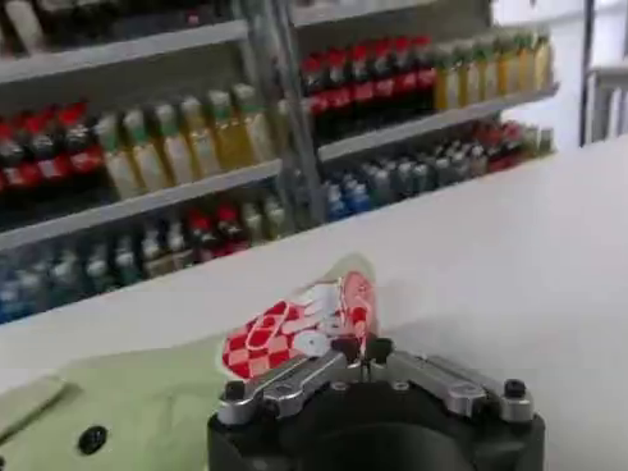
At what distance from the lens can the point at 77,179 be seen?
1.08 m

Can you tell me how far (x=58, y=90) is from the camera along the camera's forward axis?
1.25 meters

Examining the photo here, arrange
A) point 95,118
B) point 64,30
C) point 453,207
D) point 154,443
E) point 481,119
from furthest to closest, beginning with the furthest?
point 481,119 > point 95,118 > point 64,30 > point 453,207 > point 154,443

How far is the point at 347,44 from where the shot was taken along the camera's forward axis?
1.43 meters

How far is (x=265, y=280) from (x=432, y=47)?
114.7 cm

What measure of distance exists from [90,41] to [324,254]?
929 mm

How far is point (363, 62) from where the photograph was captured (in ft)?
3.96

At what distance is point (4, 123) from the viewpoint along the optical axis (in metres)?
1.12

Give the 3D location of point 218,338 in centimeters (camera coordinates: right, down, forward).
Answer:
(-7.9, 8.6, 35.4)

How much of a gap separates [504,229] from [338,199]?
88.1 cm

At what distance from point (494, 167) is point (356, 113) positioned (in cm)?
52.7

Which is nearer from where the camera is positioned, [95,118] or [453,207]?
[453,207]

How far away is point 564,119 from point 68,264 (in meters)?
2.44

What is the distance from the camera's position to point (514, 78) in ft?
4.41

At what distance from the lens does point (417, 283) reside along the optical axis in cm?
36.8

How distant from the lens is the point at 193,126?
111.9 cm

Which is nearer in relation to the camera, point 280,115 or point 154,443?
point 154,443

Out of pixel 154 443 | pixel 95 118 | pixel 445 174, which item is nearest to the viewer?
pixel 154 443

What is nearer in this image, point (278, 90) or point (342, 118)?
point (278, 90)

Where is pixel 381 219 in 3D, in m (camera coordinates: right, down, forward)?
(0.082, -0.019, 0.506)

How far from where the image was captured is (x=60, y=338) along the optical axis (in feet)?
1.34

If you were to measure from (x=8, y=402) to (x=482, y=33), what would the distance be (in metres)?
1.55

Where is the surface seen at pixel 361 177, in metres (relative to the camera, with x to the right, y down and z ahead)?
(0.161, -0.194, 1.409)
